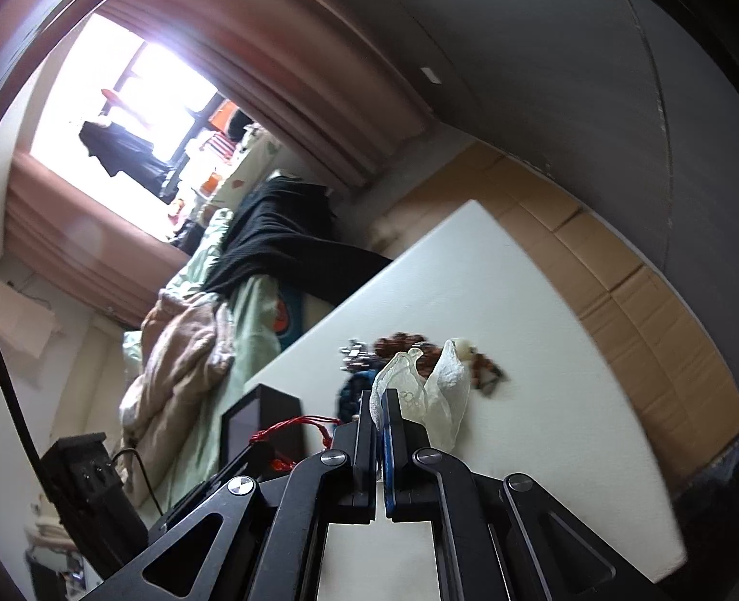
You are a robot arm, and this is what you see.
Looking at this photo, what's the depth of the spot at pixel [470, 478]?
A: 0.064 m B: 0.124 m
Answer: A
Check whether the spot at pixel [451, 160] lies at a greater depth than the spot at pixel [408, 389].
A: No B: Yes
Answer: B
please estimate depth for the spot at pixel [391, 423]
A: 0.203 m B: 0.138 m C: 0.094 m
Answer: C
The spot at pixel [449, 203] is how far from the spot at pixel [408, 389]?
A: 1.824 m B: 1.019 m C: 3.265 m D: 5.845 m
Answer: B
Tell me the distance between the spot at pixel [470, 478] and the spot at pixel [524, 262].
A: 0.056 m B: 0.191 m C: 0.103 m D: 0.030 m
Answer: B
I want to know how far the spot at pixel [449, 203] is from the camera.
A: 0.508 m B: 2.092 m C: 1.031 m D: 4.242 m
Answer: C
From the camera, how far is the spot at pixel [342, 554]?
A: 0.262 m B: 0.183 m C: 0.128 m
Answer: B
